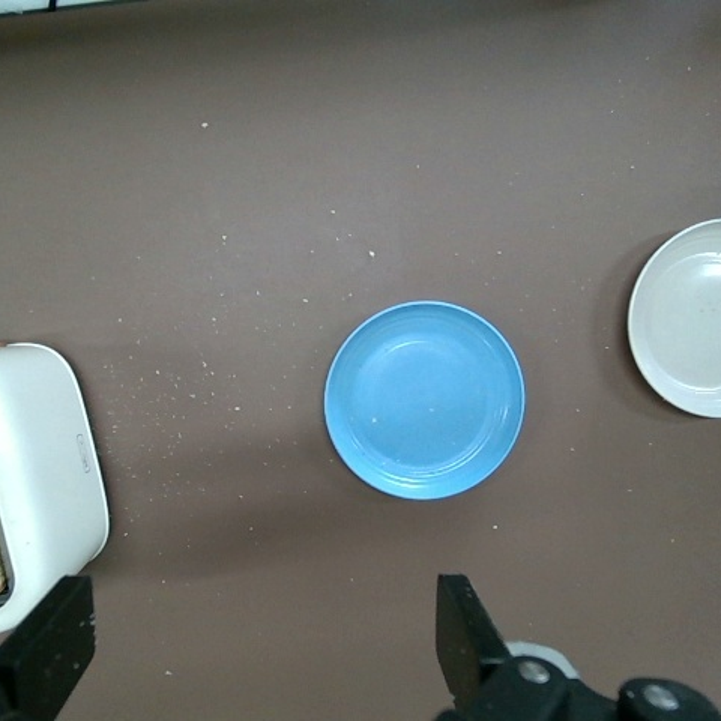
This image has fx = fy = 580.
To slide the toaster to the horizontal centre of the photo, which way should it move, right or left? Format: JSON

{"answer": "right"}

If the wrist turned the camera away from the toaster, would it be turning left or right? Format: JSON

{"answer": "right"}

